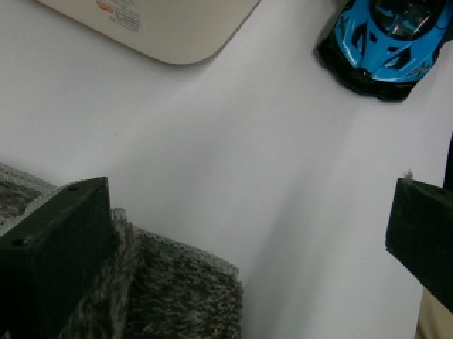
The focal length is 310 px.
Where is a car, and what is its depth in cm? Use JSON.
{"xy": [380, 48], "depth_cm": 19.0}
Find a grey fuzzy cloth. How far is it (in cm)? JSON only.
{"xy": [164, 293], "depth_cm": 11.9}
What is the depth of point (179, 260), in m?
0.122
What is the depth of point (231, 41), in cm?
20.9
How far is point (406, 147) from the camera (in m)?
0.188
